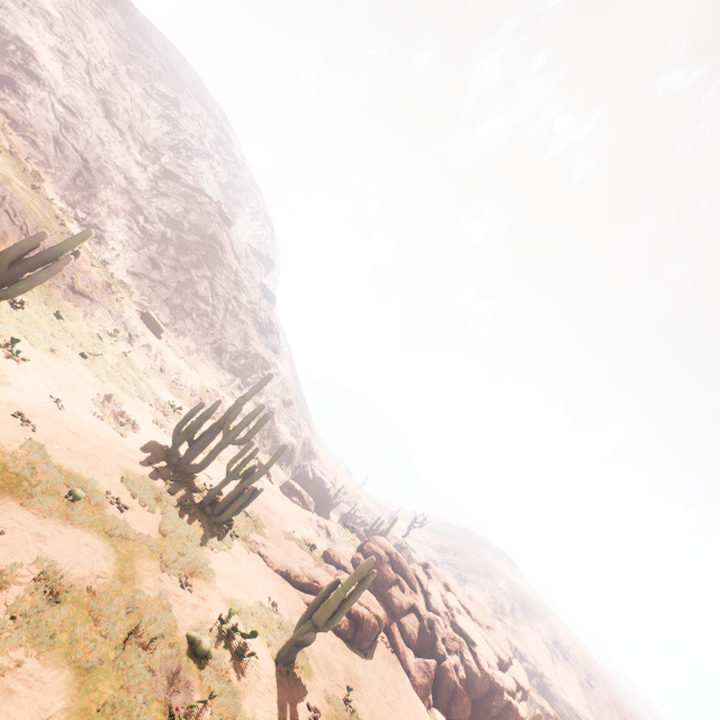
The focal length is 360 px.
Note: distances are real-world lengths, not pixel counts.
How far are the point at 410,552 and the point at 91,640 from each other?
192 ft

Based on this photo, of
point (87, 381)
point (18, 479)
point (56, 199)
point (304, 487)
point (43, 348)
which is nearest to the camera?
point (18, 479)

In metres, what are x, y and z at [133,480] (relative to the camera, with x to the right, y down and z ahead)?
(-6.83, 3.65, 10.85)

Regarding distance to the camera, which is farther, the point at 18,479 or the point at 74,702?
the point at 18,479

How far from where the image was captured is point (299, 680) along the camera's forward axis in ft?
31.9

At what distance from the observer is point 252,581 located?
12234 millimetres

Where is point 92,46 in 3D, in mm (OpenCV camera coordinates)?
(-37620, -44114, 50688)

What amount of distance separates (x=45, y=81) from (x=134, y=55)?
111 feet

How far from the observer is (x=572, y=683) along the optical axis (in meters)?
55.1

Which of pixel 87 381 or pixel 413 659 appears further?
pixel 413 659

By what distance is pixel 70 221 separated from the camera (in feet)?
91.7

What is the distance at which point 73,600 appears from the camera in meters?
6.09

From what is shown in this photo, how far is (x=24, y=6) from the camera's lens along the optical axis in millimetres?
40125

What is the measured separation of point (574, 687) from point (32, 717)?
3018 inches

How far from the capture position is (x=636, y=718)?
2596 inches

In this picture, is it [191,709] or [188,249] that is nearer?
[191,709]

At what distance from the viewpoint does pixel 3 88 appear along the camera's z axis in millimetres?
31922

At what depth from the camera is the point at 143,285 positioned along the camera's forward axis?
3778 centimetres

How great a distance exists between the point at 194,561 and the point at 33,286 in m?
11.2

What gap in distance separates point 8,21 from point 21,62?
5818 millimetres

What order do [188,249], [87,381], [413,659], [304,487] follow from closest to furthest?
1. [87,381]
2. [413,659]
3. [304,487]
4. [188,249]

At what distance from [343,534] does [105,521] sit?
20.0 meters

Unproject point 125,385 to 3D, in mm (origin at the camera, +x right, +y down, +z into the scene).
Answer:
(-12410, 1339, 19047)
